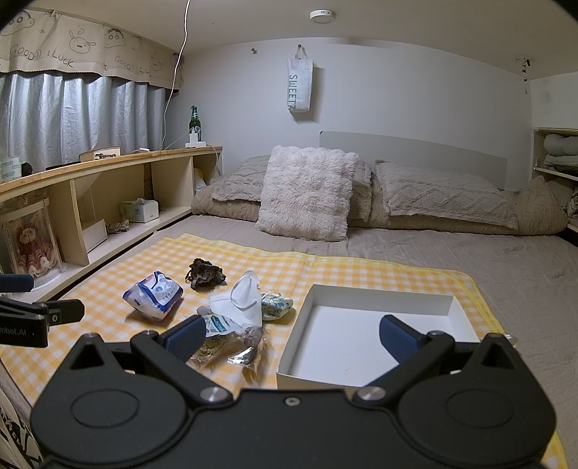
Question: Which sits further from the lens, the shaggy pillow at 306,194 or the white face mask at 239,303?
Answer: The shaggy pillow

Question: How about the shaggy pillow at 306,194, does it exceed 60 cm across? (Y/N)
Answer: N

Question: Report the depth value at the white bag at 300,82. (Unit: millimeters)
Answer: Approx. 1153 mm

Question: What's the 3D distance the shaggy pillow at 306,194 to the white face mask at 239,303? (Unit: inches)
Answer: Approx. 21.8 in

